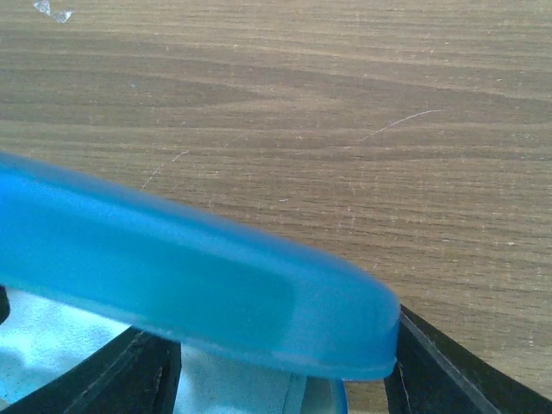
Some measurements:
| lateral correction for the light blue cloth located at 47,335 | left |
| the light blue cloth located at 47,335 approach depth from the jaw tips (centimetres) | 1.2 |
